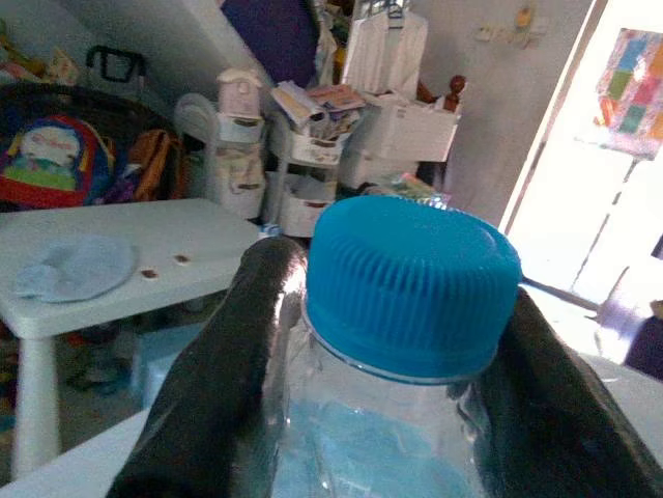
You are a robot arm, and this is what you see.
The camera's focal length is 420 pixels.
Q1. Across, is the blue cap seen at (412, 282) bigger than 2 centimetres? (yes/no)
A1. yes

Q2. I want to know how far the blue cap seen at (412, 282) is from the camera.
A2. ~5.8 centimetres

